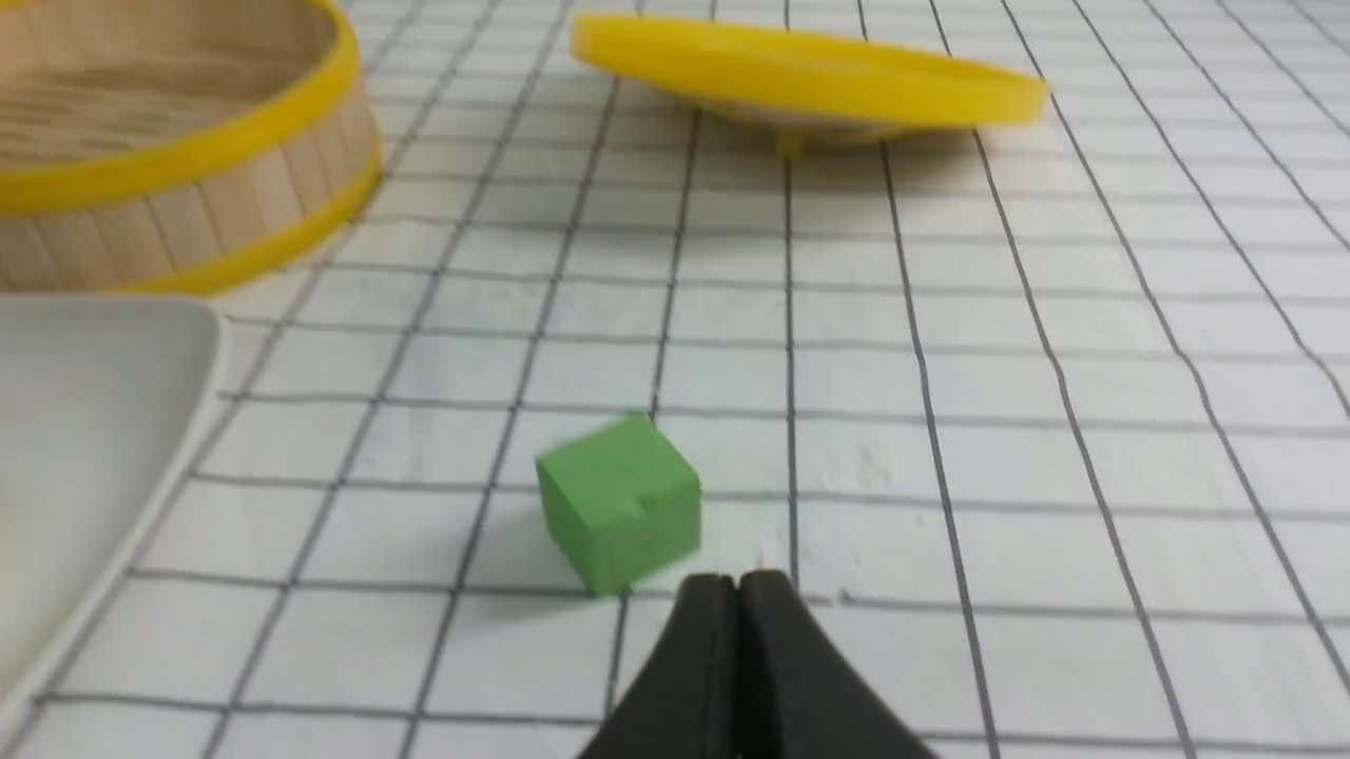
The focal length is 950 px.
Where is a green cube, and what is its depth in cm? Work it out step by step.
Pixel: (622, 504)
Edges: (584, 435), (661, 571)
Span in the image = √((661 − 584)² + (571 − 435)²) = 156 px
Actual span ≈ 4.5 cm
Distance = focal length × actual span / span in the image = 950 × 4.5 / 156 = 27.4 cm
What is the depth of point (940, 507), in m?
0.299
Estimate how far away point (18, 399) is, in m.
0.325
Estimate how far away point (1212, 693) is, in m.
0.249
